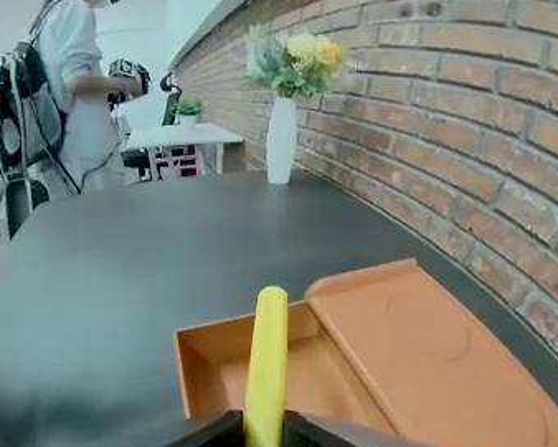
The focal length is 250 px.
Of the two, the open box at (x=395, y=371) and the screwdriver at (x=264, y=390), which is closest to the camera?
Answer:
Should be the screwdriver.
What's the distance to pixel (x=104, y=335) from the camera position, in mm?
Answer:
Around 216 millimeters.
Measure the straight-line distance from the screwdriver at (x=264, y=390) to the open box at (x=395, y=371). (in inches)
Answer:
I get 4.1 inches.
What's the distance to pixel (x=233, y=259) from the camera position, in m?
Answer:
0.358 meters or so.
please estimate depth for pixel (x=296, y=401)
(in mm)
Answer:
It's roughly 176 millimeters from the lens.
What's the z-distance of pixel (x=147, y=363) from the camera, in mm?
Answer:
196 millimeters, roughly.
